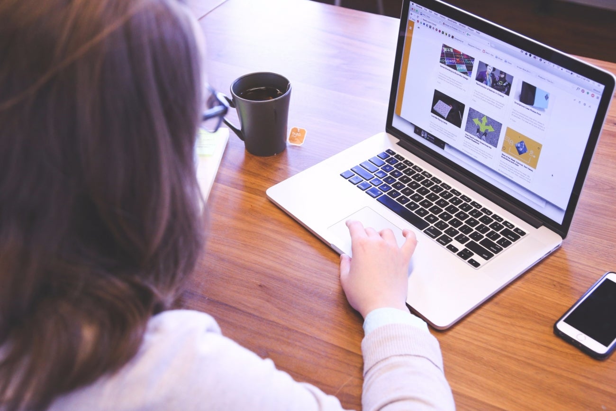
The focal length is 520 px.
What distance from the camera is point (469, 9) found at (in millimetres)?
2975

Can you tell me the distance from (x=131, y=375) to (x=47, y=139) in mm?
217

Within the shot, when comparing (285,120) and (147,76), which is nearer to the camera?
(147,76)

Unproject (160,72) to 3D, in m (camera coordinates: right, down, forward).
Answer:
(-0.13, -0.12, 0.46)

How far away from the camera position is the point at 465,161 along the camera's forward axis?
2.98 feet

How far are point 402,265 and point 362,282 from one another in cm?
7

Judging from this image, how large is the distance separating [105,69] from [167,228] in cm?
17

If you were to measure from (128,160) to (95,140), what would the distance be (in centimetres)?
4

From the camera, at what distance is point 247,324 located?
28.5 inches

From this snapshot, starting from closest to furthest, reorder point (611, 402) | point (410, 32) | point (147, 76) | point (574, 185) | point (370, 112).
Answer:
1. point (147, 76)
2. point (611, 402)
3. point (574, 185)
4. point (410, 32)
5. point (370, 112)

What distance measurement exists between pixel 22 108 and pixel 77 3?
0.32 feet

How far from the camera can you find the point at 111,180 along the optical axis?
46cm

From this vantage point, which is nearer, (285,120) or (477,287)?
(477,287)

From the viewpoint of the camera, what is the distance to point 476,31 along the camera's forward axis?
0.81 metres

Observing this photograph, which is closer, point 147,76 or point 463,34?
point 147,76

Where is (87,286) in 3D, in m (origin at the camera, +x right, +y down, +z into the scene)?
(-0.20, 0.07, 0.48)

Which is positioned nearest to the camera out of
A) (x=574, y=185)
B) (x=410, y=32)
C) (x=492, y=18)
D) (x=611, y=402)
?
(x=611, y=402)

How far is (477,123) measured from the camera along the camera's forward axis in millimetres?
854

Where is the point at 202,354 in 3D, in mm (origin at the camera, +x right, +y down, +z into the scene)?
(-100, 141, 491)

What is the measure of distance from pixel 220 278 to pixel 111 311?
309 millimetres

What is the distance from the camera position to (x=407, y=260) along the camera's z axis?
2.52 feet

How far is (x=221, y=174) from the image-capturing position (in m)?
0.98

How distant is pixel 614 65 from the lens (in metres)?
1.28
